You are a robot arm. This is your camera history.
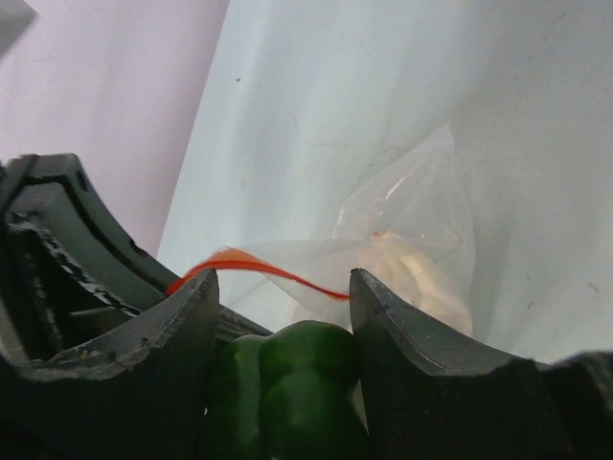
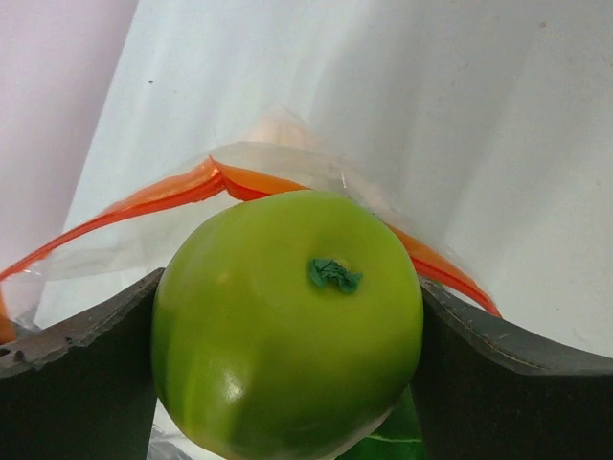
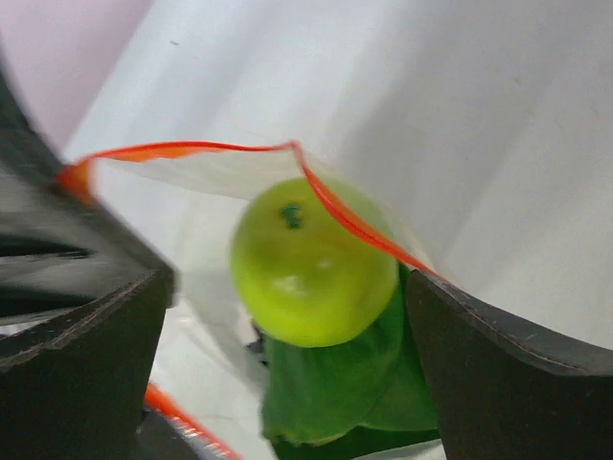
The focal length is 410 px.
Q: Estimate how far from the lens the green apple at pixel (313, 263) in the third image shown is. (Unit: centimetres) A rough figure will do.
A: 17 centimetres from the camera.
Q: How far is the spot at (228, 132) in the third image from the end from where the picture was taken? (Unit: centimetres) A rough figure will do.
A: Close to 56 centimetres.
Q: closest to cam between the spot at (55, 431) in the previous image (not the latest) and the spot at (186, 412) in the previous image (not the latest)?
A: I'd say the spot at (55, 431) in the previous image (not the latest).
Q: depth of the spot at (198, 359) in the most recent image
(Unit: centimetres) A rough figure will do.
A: About 44 centimetres.
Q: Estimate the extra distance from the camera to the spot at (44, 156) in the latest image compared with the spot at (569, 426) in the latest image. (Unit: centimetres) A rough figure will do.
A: About 7 centimetres.
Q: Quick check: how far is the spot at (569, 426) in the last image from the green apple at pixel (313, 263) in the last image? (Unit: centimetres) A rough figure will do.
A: My estimate is 12 centimetres.
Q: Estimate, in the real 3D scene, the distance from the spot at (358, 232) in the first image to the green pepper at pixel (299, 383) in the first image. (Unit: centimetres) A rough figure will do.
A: ~28 centimetres
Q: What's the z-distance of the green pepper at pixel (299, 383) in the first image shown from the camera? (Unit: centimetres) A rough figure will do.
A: It's roughly 11 centimetres from the lens.
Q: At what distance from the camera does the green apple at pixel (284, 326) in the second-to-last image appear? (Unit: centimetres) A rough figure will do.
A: The camera is 9 centimetres from the green apple at pixel (284, 326) in the second-to-last image.
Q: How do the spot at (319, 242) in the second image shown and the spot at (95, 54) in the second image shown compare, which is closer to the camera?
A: It looks like the spot at (319, 242) in the second image shown is nearer.
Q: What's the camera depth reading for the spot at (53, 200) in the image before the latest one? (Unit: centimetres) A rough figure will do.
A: I'd estimate 59 centimetres.
